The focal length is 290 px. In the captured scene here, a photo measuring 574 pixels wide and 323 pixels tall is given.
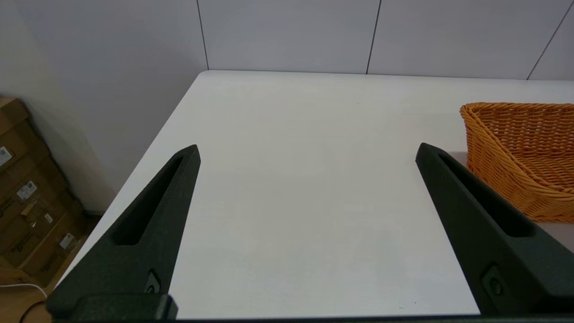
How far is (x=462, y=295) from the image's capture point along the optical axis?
0.977 ft

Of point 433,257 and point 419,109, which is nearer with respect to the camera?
point 433,257

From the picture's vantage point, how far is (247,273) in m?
0.306

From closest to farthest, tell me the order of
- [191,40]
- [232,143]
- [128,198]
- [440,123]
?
[128,198] < [232,143] < [440,123] < [191,40]

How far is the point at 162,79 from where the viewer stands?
73.4 centimetres

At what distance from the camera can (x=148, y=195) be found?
8.8cm

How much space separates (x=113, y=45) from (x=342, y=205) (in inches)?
26.08

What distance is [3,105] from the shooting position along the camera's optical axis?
79.3 cm

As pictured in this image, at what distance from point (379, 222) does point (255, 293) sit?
6.94 inches

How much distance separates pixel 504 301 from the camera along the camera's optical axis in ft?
0.238

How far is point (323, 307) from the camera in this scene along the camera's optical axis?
0.283 m

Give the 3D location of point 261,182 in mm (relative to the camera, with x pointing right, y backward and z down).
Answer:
(-43, -412, 25)

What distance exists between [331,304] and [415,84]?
0.584m

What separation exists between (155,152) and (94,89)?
18.51 inches

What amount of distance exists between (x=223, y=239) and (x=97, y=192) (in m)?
0.929

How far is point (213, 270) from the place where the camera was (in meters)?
0.306

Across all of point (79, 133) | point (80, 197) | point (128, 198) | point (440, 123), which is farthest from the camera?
point (80, 197)

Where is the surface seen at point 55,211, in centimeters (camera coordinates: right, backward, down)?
(-83.7, -101.7, 16.4)

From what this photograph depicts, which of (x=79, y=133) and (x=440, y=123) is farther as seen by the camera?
(x=79, y=133)

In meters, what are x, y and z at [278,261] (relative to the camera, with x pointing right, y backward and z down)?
(-0.014, -0.318, 0.106)

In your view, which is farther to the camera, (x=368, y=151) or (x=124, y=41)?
(x=124, y=41)

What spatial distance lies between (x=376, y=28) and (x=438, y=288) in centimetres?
56.3

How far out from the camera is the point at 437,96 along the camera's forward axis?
65.0 cm
